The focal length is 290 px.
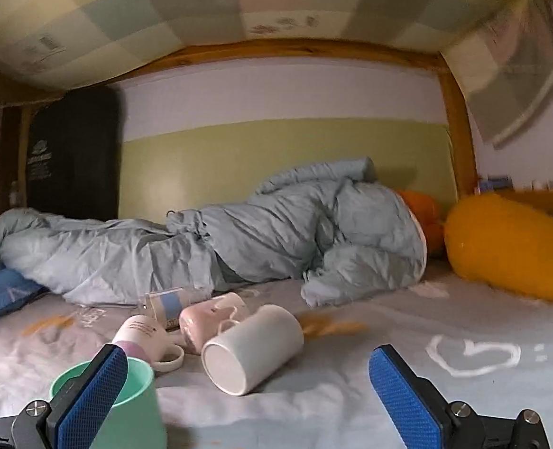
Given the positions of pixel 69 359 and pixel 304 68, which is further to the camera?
pixel 304 68

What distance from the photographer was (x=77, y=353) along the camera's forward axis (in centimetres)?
36.7

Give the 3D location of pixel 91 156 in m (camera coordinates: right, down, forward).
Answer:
(-0.742, -0.304, 1.002)

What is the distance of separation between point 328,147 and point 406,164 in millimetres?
343

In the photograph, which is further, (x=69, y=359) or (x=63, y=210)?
(x=63, y=210)

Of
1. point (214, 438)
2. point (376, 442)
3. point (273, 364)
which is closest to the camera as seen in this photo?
point (376, 442)

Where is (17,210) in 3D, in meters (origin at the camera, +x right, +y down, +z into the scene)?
(-0.792, -0.076, 0.641)

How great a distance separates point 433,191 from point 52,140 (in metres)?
1.660

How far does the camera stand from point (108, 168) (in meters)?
1.027

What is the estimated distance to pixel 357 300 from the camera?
584mm

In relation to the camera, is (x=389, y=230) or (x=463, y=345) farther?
(x=389, y=230)

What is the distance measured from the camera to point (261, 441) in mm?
206

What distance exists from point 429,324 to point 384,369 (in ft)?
1.318

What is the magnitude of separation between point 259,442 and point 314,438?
50 millimetres

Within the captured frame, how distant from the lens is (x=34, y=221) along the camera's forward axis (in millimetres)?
672

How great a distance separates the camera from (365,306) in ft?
1.800

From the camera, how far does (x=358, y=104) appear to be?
1109 millimetres

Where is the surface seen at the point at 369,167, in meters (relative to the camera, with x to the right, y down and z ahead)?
(0.303, -0.192, 0.910)

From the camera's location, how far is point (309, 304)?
0.574 metres

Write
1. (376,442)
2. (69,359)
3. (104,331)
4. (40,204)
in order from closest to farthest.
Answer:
(376,442)
(69,359)
(104,331)
(40,204)

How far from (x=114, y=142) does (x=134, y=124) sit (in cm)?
11.3

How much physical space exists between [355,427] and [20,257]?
2.926 ft

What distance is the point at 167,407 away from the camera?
10.15 inches
